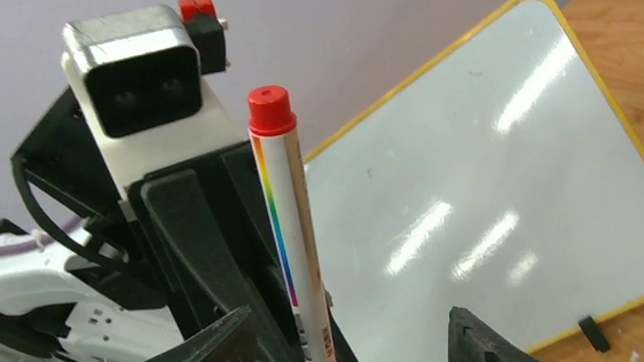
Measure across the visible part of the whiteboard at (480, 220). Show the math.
Real size: about 27.3 cm
Edge pixels: (400, 87), (552, 339)
Apparent size = sqrt((552 - 400)^2 + (339 - 87)^2) = 294 px
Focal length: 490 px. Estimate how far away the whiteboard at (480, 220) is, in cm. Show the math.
Distance from the camera = focal length * real size / apparent size = 490 * 27.3 / 294 = 45.5 cm
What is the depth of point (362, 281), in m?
0.511
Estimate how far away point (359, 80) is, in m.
0.776
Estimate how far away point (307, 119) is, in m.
0.768
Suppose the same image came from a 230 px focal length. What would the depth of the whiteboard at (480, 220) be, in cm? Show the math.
Distance from the camera = focal length * real size / apparent size = 230 * 27.3 / 294 = 21.4 cm
